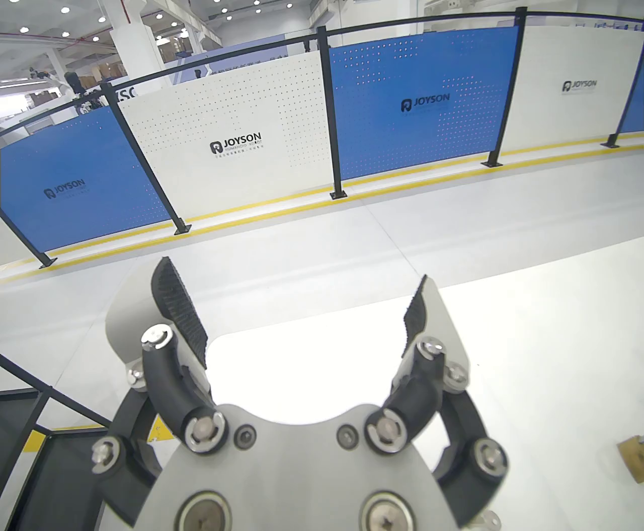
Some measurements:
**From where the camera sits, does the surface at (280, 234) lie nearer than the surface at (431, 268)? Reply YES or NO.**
NO

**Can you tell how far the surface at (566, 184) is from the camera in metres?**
approx. 1.69 m

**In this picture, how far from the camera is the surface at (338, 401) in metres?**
approx. 0.34 m

